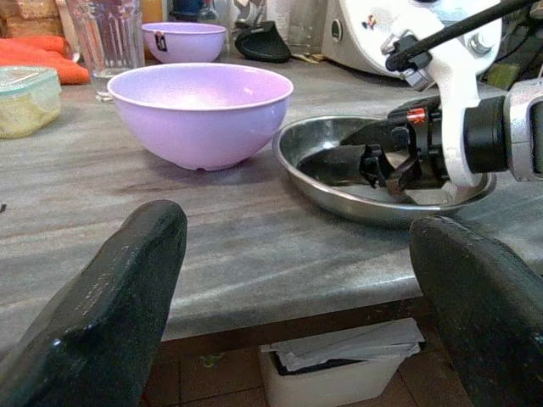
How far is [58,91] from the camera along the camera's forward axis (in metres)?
0.346

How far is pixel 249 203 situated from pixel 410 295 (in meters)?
0.117

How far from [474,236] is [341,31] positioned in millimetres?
576

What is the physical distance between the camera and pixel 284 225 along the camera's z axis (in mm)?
220

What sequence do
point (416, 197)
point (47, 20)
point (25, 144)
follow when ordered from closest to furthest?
point (416, 197)
point (25, 144)
point (47, 20)

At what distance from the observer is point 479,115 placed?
0.609ft

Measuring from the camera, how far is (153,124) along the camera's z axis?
22.5cm

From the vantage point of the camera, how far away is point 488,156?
0.186 m

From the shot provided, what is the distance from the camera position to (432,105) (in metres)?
0.206

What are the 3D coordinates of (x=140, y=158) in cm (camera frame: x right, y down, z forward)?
(-11.3, -3.7, 29.2)

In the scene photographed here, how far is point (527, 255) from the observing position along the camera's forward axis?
0.206 metres

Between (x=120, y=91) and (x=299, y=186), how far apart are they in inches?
6.27

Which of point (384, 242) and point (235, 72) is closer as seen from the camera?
point (384, 242)

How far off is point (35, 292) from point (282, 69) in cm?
54.9

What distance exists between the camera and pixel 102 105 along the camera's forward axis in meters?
0.400

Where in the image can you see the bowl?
(200, 109)

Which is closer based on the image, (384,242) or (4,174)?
(384,242)

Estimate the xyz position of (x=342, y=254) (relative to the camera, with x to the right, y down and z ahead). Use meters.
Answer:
(0.040, 0.030, 0.199)

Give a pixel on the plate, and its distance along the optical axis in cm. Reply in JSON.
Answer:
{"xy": [338, 199], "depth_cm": 20.1}
